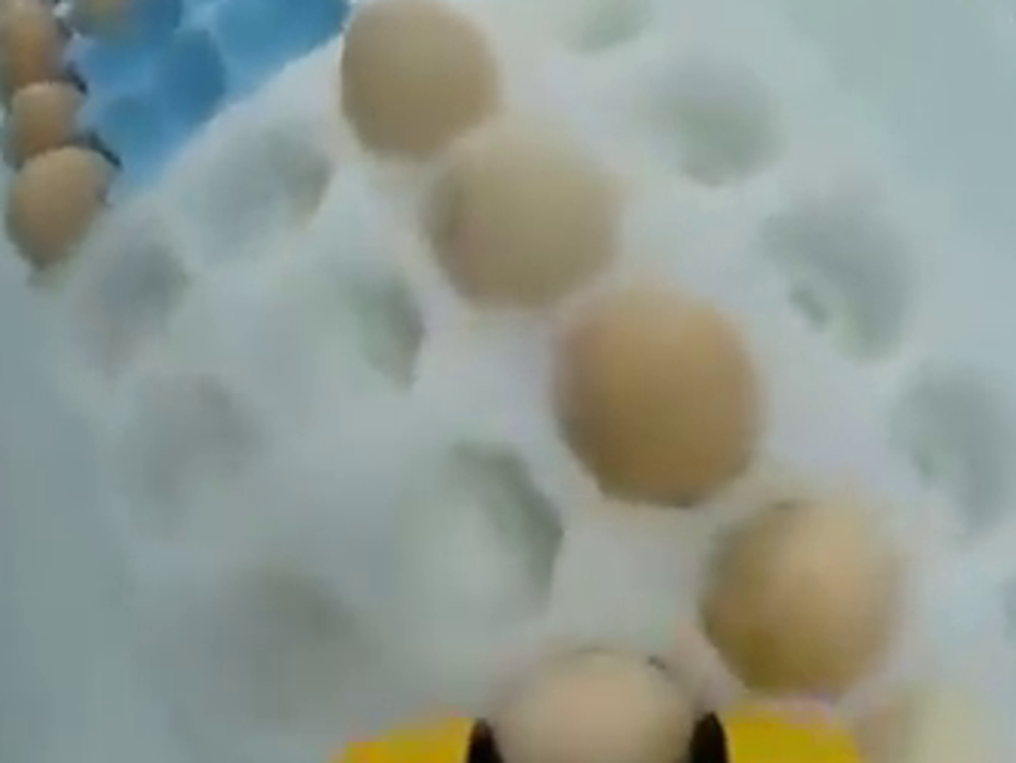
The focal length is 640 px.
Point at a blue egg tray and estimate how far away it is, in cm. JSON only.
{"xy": [233, 4], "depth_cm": 16.3}
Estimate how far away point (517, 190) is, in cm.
12.9
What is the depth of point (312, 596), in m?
0.13
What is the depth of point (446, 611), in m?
0.13
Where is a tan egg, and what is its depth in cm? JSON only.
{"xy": [660, 407], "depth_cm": 12.2}
